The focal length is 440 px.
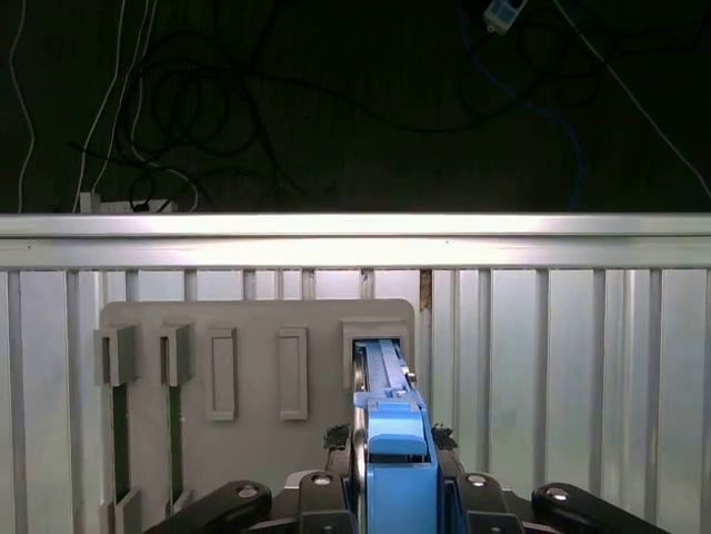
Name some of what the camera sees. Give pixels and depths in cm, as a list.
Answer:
- grey holder plate [249,327]: 28.7 cm
- disk [387,385]: 16.9 cm

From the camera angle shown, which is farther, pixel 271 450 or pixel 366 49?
pixel 366 49

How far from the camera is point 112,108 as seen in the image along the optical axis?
1.108 metres

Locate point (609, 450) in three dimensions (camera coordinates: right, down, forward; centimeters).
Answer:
(17.7, 12.3, 30.3)

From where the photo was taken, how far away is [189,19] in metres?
1.090

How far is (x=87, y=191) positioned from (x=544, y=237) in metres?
1.164

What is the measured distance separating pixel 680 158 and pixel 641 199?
5.76 inches

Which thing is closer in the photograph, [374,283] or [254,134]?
[374,283]

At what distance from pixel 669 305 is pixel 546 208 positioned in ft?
2.948

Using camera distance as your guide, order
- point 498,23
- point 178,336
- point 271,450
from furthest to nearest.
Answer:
point 498,23, point 271,450, point 178,336

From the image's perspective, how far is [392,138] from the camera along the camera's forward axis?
3.636 feet

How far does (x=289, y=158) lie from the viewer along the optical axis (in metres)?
1.106

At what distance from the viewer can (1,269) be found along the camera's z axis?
291 mm

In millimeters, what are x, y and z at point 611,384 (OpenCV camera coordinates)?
(177, 77, 301)

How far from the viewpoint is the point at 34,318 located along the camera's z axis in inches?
11.52

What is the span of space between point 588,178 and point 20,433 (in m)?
1.231

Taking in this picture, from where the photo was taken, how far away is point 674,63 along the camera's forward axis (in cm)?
112.0

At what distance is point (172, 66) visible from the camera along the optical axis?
1098 millimetres
